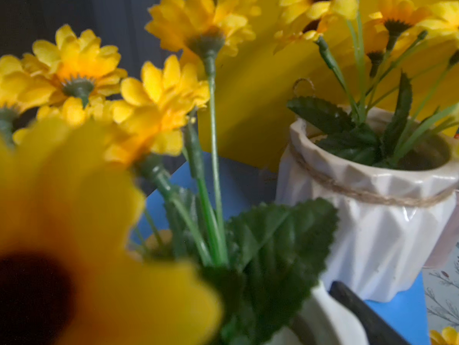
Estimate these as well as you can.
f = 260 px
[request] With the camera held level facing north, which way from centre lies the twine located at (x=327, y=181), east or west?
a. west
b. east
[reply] b
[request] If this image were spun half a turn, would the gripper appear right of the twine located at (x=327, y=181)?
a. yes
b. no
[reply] a
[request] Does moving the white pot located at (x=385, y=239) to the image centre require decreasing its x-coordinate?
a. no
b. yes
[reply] b
